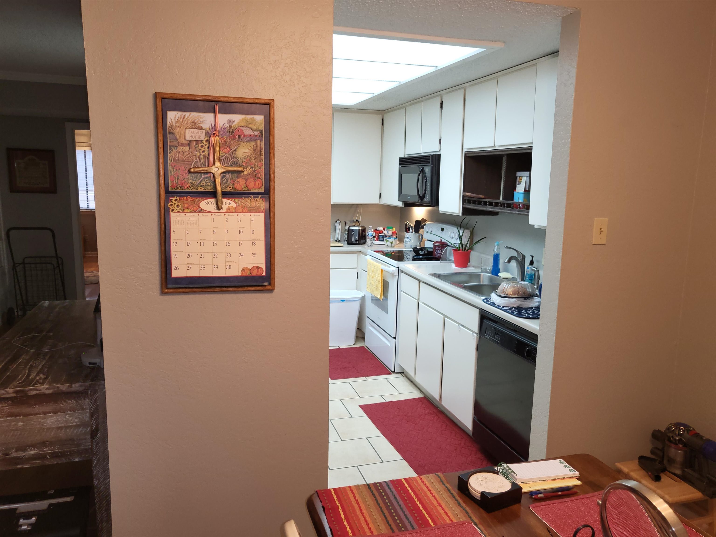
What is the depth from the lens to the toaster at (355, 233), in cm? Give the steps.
Opposite edges: (356, 223), (356, 245)
Actual size across the line of sight ≈ 21.2 cm
Size in pixels = 245 - 223 = 22 px
Focal length ≈ 540 px
Depth = focal length · actual size / size in pixels = 540 · 21.2 / 22 = 520.4 cm
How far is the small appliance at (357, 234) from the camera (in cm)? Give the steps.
Opposite edges: (356, 220), (356, 245)
Actual size across the line of sight ≈ 24.6 cm
Size in pixels = 245 - 220 = 25 px
Depth = focal length · actual size / size in pixels = 540 · 24.6 / 25 = 531.4 cm
